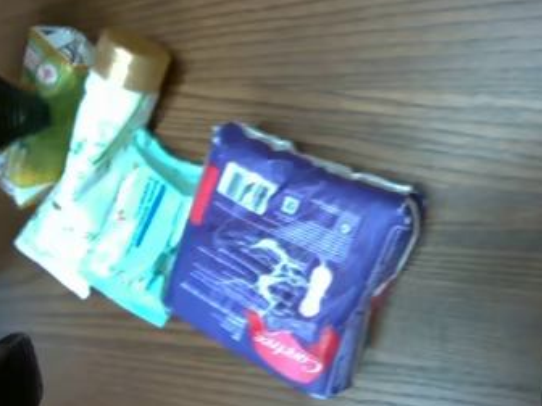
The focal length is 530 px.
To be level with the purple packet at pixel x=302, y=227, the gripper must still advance 174mm.
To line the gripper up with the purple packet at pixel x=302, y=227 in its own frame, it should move 6mm to the right and 75mm down.
